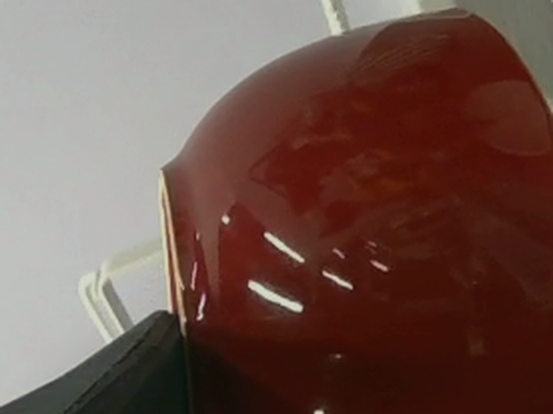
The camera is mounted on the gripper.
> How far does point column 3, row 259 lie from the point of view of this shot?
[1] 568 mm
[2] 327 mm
[1]
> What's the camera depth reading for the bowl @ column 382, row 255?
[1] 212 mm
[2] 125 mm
[2]
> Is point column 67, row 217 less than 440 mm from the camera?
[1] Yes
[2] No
[2]
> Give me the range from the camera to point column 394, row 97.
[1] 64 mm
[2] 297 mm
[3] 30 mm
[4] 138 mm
[4]
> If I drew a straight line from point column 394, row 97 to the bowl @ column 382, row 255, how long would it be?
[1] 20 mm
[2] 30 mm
[2]
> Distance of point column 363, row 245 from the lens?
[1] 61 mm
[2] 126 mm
[2]
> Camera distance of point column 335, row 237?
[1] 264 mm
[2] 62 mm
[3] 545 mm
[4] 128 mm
[4]
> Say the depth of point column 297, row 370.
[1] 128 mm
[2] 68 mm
[1]
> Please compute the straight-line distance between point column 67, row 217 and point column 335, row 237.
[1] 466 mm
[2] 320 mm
[1]
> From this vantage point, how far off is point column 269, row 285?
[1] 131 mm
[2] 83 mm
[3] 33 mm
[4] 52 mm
[1]
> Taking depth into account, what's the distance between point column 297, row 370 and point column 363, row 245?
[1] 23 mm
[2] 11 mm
[1]
